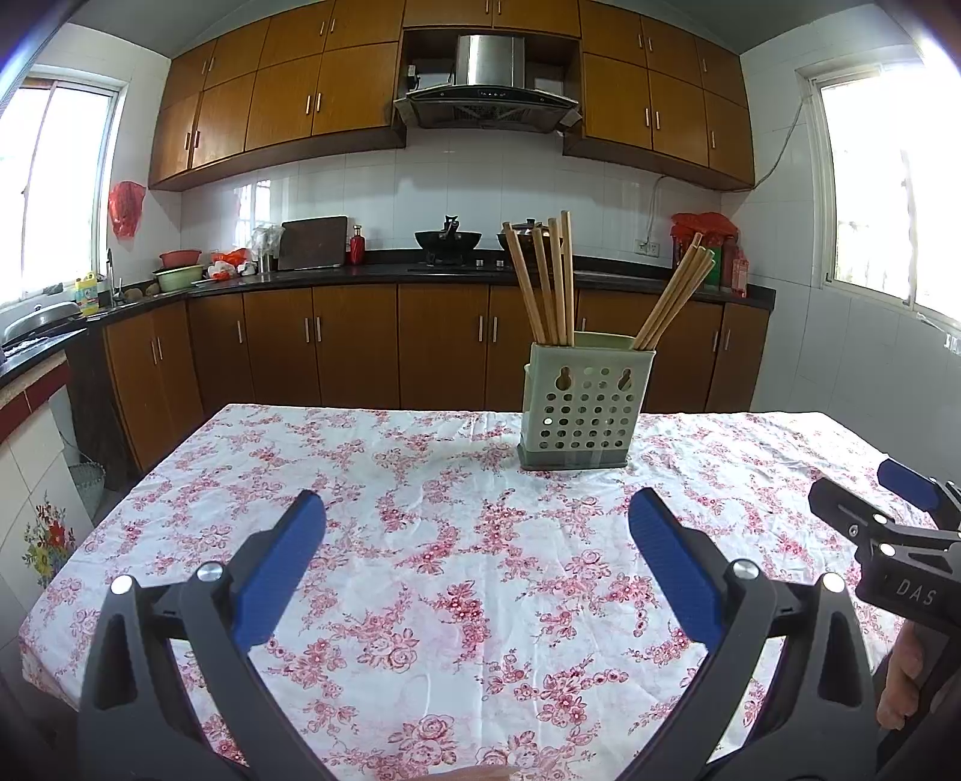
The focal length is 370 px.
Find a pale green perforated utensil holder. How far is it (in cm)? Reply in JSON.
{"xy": [585, 392], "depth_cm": 35.1}
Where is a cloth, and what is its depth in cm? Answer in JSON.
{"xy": [478, 608], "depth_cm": 21.7}
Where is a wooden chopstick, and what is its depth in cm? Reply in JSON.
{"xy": [518, 272], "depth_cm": 28.1}
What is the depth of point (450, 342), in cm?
146.8
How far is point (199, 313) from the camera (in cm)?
135.7
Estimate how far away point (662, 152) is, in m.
1.351
